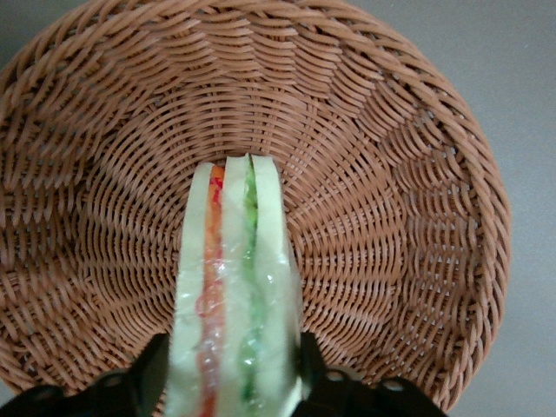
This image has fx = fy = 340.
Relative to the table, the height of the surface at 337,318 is 16 millimeters.
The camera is 216 millimeters above the table.
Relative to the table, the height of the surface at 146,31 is 45 millimeters.
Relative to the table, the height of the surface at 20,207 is 37 millimeters.
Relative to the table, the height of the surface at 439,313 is 39 millimeters.
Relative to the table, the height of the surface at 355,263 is 16 millimeters.
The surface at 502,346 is 0 millimeters above the table.
